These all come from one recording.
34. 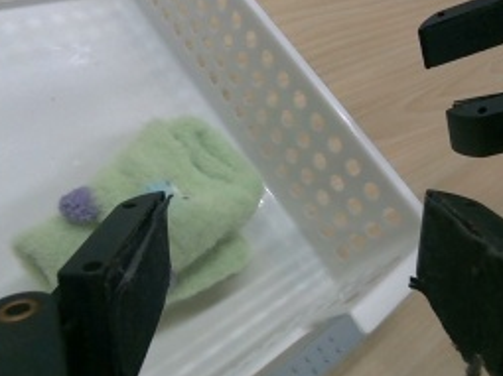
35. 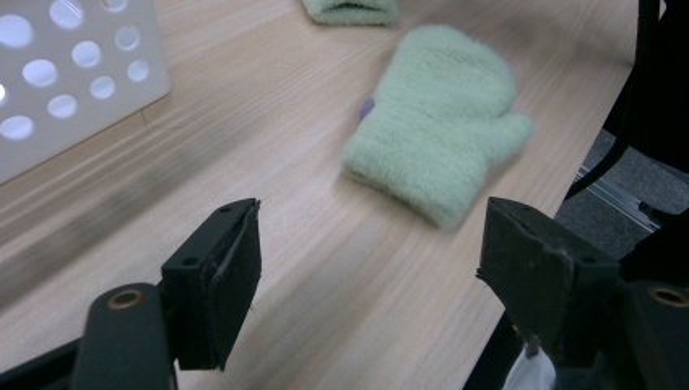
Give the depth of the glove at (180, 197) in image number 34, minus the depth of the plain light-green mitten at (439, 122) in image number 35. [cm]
3.7 cm
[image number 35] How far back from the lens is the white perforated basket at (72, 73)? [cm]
11.9 cm
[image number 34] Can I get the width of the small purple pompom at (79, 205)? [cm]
1.5 cm
